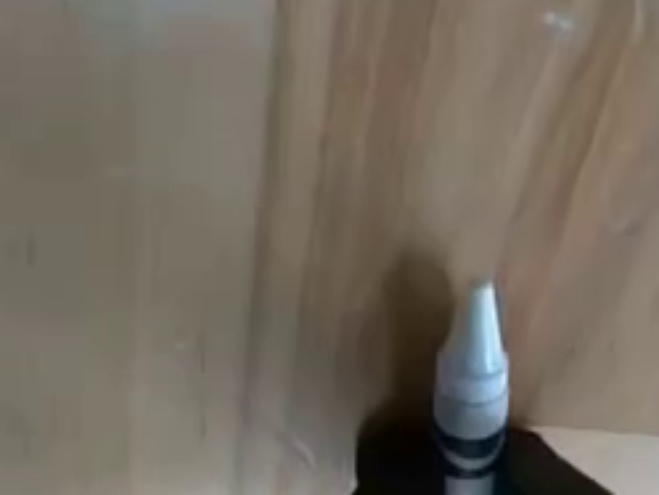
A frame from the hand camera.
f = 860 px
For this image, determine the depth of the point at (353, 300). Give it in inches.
~3.6 in
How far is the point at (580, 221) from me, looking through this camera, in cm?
~8.8 cm
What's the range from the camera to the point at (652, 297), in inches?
~3.7 in
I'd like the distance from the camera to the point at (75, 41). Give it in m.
~0.077 m
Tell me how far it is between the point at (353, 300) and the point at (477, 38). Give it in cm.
~3.0 cm
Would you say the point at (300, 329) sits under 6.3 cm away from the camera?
no
